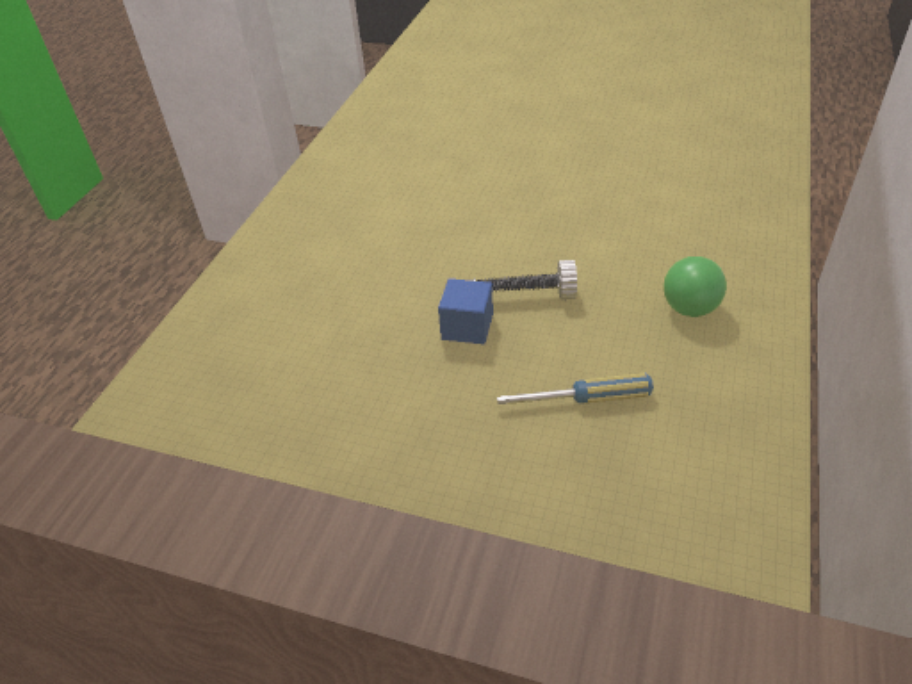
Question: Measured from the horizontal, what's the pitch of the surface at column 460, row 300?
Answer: 1 degree

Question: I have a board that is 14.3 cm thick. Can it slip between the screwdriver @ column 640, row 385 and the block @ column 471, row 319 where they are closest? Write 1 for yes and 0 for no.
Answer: 0

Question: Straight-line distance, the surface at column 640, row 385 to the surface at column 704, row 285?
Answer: 11.8 cm

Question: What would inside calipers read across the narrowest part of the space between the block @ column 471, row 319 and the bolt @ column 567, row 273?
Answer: 1.1 cm

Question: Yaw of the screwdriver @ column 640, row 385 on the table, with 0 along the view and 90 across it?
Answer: 88 degrees

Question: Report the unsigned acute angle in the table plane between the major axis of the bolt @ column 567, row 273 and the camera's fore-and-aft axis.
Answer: 89 degrees

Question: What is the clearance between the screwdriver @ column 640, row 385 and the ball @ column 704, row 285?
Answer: 8.6 cm

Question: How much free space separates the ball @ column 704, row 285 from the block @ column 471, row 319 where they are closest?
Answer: 16.1 cm

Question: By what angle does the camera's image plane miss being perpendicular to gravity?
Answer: 45 degrees

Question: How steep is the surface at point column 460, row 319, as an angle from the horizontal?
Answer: 89 degrees

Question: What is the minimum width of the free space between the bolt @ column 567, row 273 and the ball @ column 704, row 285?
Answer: 8.0 cm

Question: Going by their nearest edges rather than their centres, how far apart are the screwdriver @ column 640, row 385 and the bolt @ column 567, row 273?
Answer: 10.7 cm

